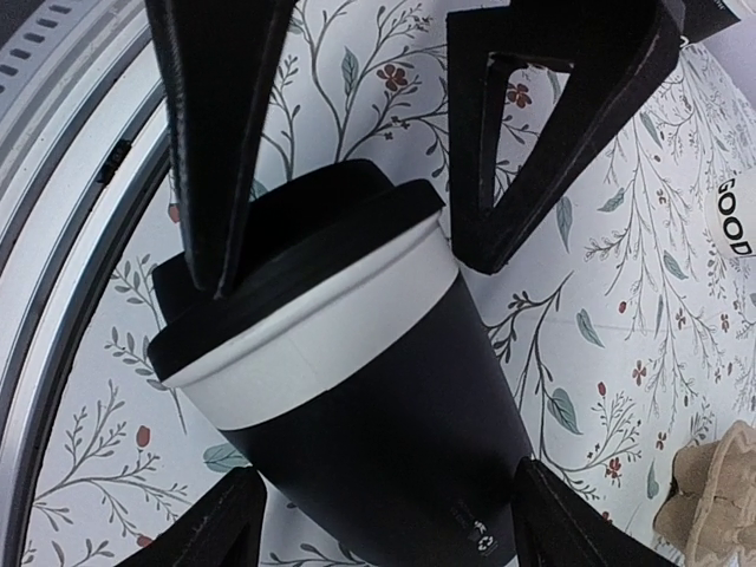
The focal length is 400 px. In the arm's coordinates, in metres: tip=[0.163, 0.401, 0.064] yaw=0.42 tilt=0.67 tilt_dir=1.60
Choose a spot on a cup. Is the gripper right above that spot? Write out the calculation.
Cup: at (723, 215)
Where the gripper would land: (385, 486)
Offset right in the picture ≈ 0.297 m
Offset up in the picture ≈ 0.121 m
Picture right, in the arm's axes = (cos(yaw), sin(yaw)) = (cos(0.42), sin(0.42)) = (0.913, 0.408)
Picture up, in the arm's axes = (-sin(yaw), cos(yaw)) = (-0.408, 0.913)
Move = offset right · picture right + offset up · picture up = 0.297 · (0.913, 0.408) + 0.121 · (-0.408, 0.913) = (0.222, 0.232) m
New position = tip + move = (0.163, 0.401) + (0.222, 0.232) = (0.385, 0.633) m
Length of the move = √(0.222² + 0.232²) = 0.321 m
Lined up (within 0.02 m)? 0.321 ≥ 0.02, so no
